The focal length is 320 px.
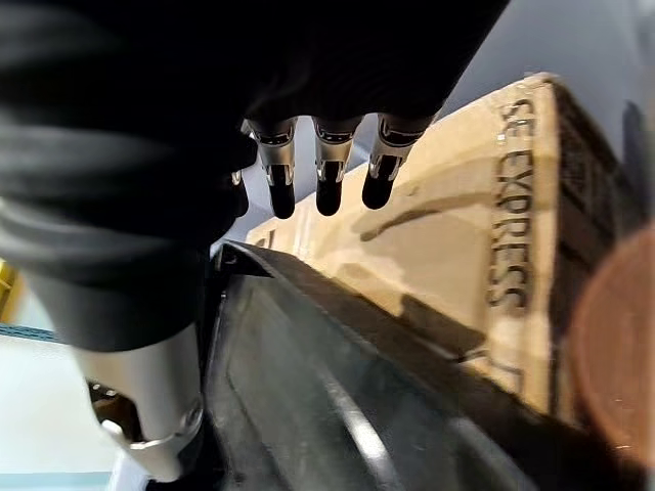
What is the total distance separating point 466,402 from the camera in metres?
0.09

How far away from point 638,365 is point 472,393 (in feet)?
0.19

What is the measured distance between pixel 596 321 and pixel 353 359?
0.08m

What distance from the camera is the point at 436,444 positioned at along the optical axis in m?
0.08

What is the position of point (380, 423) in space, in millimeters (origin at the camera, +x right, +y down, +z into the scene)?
(21, 50, 98)

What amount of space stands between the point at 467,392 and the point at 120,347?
8.8cm

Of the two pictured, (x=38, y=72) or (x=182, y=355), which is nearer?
(x=38, y=72)

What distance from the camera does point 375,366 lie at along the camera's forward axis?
0.342 feet

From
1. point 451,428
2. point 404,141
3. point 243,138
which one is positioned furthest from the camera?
point 404,141

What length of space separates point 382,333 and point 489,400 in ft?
0.13

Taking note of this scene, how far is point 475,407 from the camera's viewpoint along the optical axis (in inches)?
3.33

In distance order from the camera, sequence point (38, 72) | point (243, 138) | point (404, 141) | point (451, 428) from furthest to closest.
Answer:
point (404, 141)
point (451, 428)
point (243, 138)
point (38, 72)

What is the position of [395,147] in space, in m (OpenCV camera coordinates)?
(0.031, -0.042, 0.119)

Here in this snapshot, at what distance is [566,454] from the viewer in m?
0.08

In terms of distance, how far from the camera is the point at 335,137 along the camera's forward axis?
0.397 ft

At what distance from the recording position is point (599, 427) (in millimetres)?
92

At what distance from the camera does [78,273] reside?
51 millimetres

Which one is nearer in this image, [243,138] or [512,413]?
[243,138]

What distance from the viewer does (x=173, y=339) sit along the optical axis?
0.215 ft

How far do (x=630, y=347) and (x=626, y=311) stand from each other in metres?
0.01

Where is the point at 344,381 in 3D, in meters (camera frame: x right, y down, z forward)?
(0.011, 0.042, 0.114)

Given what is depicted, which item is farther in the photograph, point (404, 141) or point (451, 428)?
point (404, 141)
